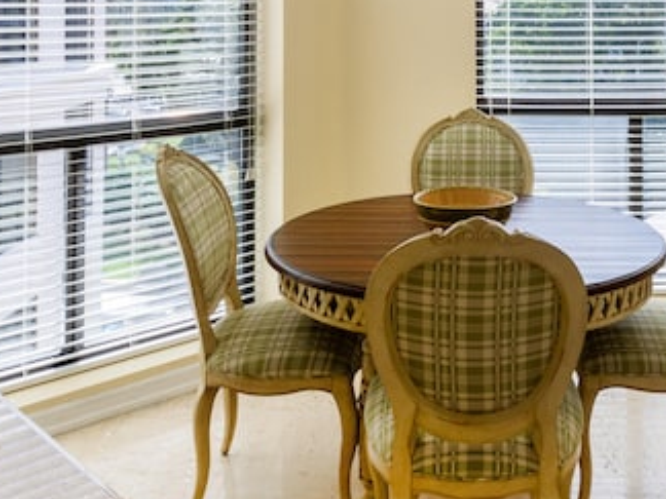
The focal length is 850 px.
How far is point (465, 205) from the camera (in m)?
2.696
